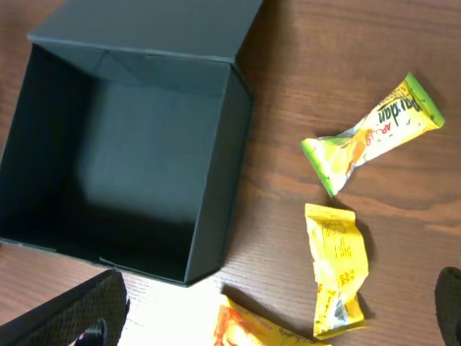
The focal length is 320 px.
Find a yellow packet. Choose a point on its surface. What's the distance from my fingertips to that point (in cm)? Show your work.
Where the fingertips would meet: at (275, 293), depth ~ 9.5 cm
Yellow packet: at (336, 241), depth ~ 27.5 cm
Ahead = object depth - fingertip depth = 27.5 - 9.5 = 18.0 cm
Right of the fingertips ~ 5.2 cm
Down from the fingertips ~ 2.1 cm
Total distance = sqrt(ahead**2 + right**2 + down**2) = sqrt(18.0**2 + 5.2**2 + 2.1**2) = 18.9 cm
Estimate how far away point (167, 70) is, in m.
0.293
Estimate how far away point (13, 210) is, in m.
0.292
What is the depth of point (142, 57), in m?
0.279
